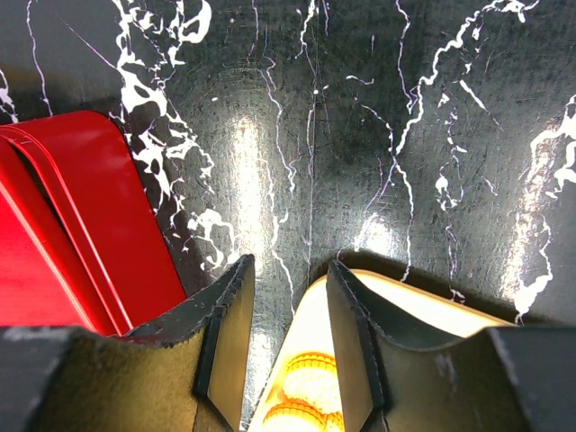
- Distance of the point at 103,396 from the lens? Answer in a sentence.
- In camera coordinates, the point at 103,396 has a depth of 1.6 inches.
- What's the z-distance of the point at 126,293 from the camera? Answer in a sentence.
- The point at 126,293 lies at roughly 7.7 inches from the camera.
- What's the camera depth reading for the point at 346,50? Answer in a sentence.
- Looking through the camera, the point at 346,50 is about 6.5 inches away.
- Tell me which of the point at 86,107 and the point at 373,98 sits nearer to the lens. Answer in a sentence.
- In the comparison between the point at 86,107 and the point at 373,98, the closer to the camera is the point at 373,98.
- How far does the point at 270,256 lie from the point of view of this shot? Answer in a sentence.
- The camera is separated from the point at 270,256 by 8.7 inches.
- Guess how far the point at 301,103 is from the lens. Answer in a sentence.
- The point at 301,103 appears at a camera distance of 7.1 inches.
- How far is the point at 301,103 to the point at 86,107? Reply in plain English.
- Straight-line distance, the point at 301,103 to the point at 86,107: 5.0 inches.
